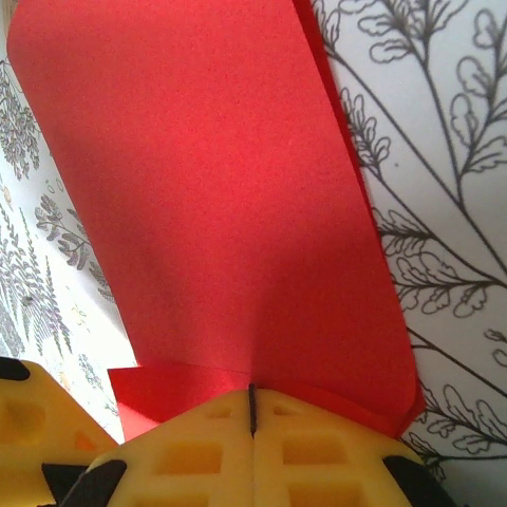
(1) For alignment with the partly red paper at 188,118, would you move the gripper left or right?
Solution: Left.
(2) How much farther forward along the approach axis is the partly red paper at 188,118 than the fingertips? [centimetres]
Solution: 1.5 centimetres.
